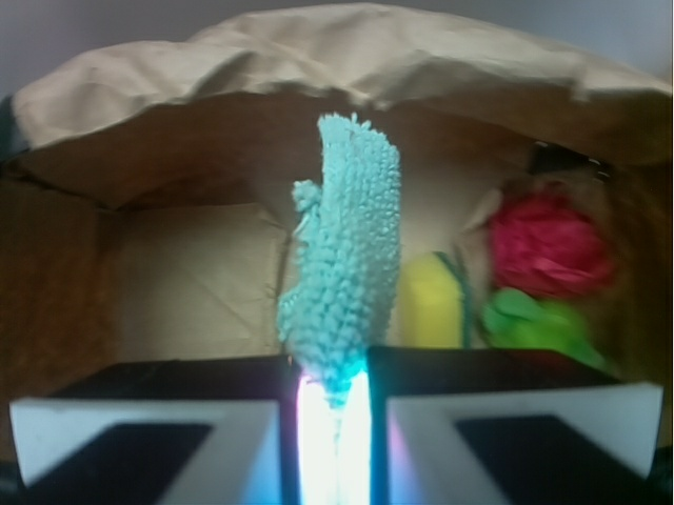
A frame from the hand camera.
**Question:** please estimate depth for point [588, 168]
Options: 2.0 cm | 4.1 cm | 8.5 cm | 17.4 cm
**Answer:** 17.4 cm

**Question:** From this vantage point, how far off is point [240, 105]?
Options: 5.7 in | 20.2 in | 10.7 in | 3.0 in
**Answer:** 5.7 in

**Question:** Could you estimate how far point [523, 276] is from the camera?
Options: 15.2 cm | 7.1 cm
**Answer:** 15.2 cm

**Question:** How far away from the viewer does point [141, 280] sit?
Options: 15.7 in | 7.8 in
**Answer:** 7.8 in

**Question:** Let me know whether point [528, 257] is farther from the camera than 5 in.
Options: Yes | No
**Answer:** Yes

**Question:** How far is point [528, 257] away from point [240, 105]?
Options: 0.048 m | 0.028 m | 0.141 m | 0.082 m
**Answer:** 0.141 m

